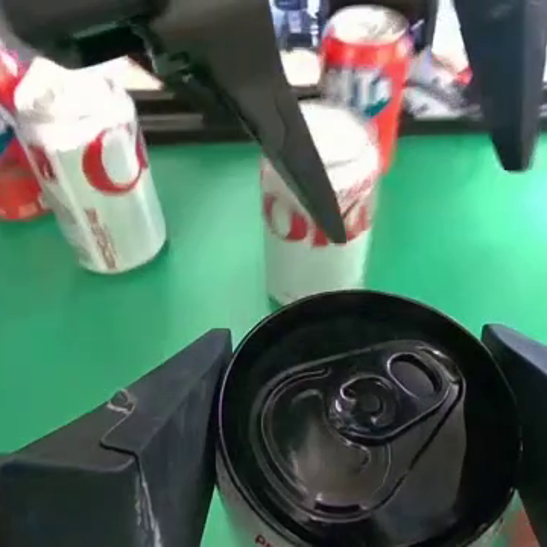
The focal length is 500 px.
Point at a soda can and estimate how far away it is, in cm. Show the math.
Location: (368, 423)
Endpoints: (218, 418), (517, 418)
Span in pixels = 517 - 218 = 299 px
True span ≈ 5.4 cm
Distance = focal length · true span / span in pixels = 500 · 5.4 / 299 = 9.0 cm
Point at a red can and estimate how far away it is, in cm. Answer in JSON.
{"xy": [368, 47], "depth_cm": 35.5}
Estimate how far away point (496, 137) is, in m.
0.172
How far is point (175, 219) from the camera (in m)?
0.399
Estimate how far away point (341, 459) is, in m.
0.089
